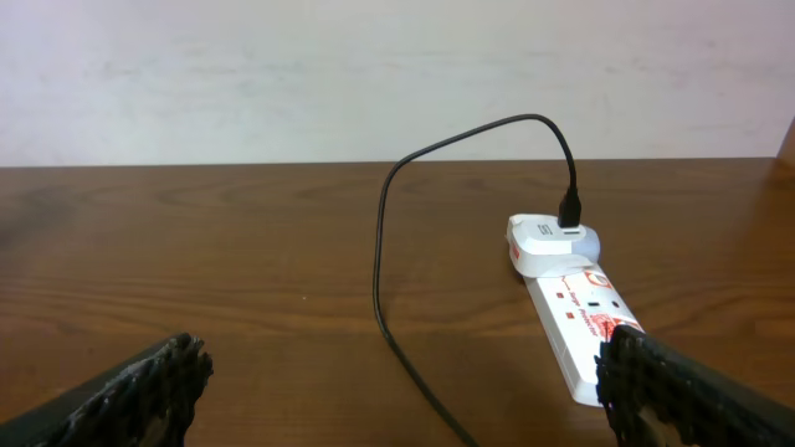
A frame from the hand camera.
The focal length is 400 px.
Q1. How far is the fingertip position from the white adapter at (539,239)?
Options: 26.7 cm | 12.9 cm
A1. 26.7 cm

Q2. Work out how far the gripper fingertips are from the socket at (584,316).
Options: 24.4 cm | 49.3 cm
A2. 24.4 cm

